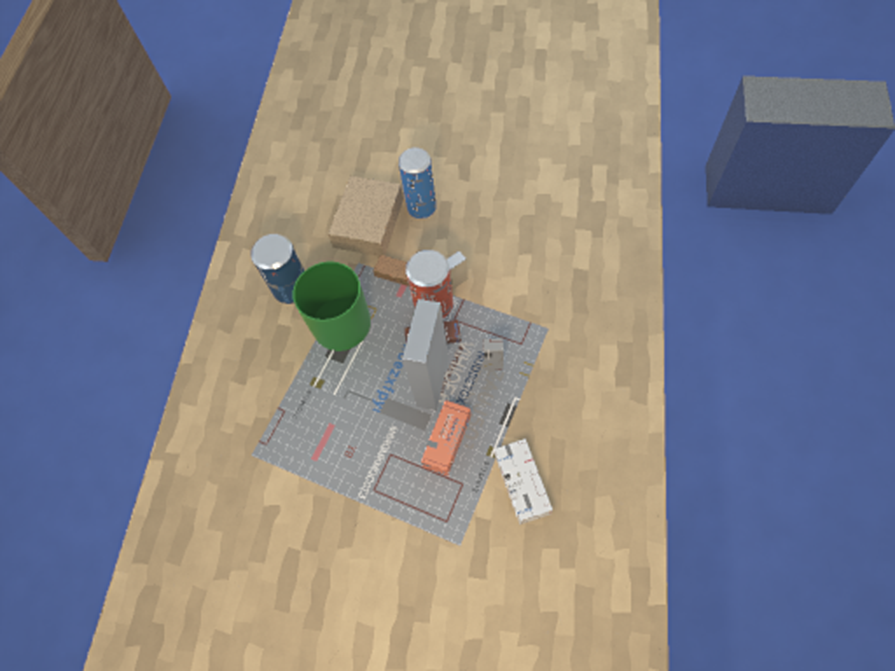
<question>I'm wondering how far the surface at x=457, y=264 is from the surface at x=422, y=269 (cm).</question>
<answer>8.7 centimetres</answer>
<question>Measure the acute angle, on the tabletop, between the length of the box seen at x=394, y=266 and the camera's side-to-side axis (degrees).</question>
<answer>20 deg</answer>
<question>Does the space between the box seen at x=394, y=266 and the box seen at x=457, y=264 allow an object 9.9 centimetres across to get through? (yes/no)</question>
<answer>no</answer>
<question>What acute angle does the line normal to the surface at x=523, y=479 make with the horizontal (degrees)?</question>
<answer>90 deg</answer>
